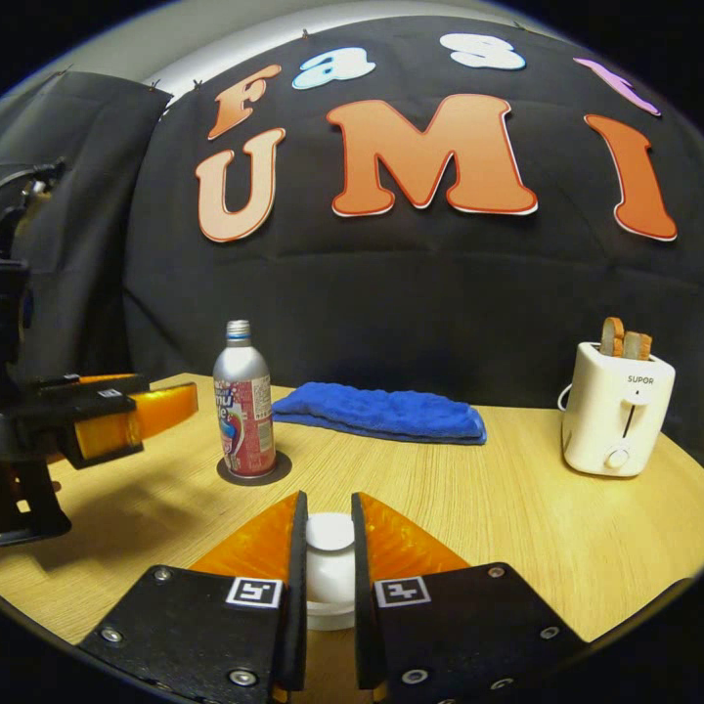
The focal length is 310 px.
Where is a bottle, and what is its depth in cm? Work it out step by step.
Location: (242, 401)
Edges: (216, 404), (271, 399)
Apparent size = √((271 − 216)² + (404 − 399)²) = 55 px
Actual size ≈ 5.7 cm
Depth = focal length × actual size ÷ apparent size = 310 × 5.7 ÷ 55 = 32.1 cm
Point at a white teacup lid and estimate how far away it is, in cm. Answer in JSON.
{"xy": [330, 536], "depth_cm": 11.0}
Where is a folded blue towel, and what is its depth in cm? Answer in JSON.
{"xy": [381, 411], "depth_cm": 48.9}
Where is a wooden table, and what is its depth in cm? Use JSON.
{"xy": [528, 528], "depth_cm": 21.0}
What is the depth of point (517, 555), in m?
0.178
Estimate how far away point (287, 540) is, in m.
0.103
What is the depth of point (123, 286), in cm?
80.9
